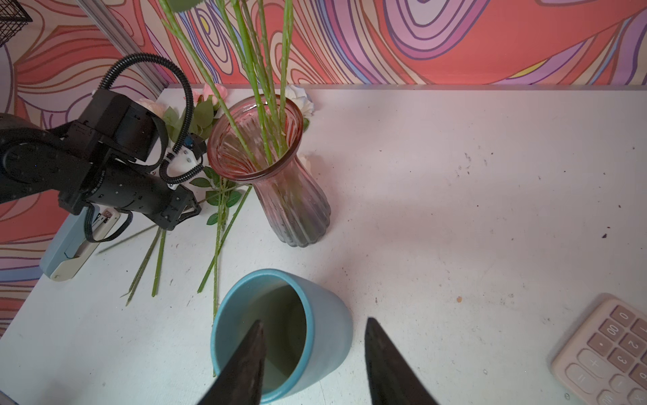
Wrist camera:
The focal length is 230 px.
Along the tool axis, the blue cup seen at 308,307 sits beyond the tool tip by 4.0 centimeters.
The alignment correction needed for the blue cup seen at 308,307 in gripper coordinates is 0.3 centimeters left and 3.4 centimeters down.
